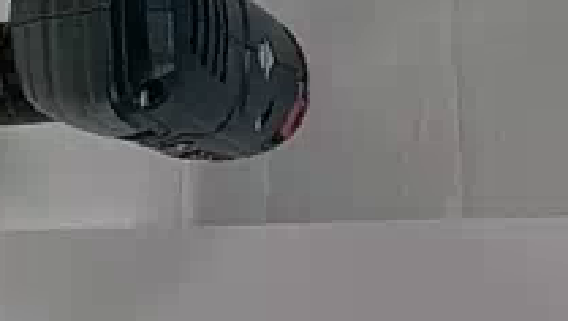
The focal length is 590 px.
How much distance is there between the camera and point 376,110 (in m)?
0.88

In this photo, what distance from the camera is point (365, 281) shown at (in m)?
0.27

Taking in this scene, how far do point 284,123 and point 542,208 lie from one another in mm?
780

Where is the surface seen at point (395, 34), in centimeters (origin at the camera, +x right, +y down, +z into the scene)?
(16.8, -19.0, 89.4)

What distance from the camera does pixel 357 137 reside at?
875 millimetres

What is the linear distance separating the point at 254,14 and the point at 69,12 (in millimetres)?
55

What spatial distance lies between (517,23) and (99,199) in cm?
68.4

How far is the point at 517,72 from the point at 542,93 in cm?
4.8

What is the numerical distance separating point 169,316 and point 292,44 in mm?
155

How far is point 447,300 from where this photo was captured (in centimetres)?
27.0

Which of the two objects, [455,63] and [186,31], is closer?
[186,31]

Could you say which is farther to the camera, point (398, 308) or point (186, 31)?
point (398, 308)

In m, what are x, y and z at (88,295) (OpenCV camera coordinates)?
(-0.093, 0.064, 0.276)

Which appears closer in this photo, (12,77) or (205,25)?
(205,25)

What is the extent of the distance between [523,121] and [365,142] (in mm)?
234

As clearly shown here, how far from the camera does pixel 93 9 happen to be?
11.1 cm

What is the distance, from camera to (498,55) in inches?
34.84

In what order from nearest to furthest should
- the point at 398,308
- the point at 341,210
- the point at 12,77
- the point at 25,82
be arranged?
the point at 25,82
the point at 12,77
the point at 398,308
the point at 341,210

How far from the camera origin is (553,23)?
2.916 ft

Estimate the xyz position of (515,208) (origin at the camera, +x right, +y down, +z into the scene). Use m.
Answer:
(0.336, 0.070, 0.856)

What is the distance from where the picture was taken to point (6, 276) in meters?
0.28

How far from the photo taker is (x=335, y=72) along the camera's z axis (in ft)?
2.92

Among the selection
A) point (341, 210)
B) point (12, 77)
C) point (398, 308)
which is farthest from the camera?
point (341, 210)
